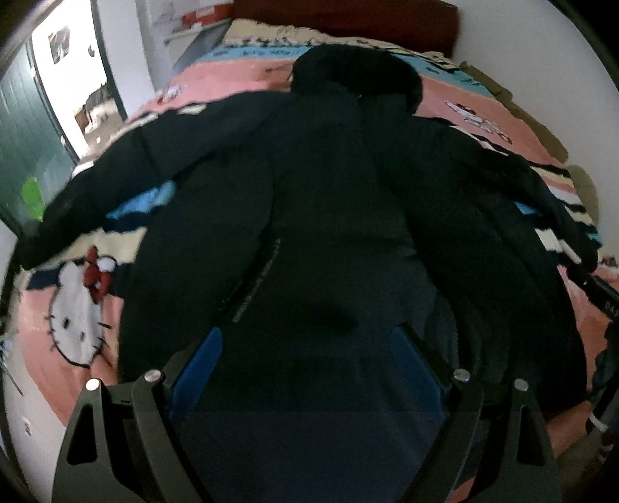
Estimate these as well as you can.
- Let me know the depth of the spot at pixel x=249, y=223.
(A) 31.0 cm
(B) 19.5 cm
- B
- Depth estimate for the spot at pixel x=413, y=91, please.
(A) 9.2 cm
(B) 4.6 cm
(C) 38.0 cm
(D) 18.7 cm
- C
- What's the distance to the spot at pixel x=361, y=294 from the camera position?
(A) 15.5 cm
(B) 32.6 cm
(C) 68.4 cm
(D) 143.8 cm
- A
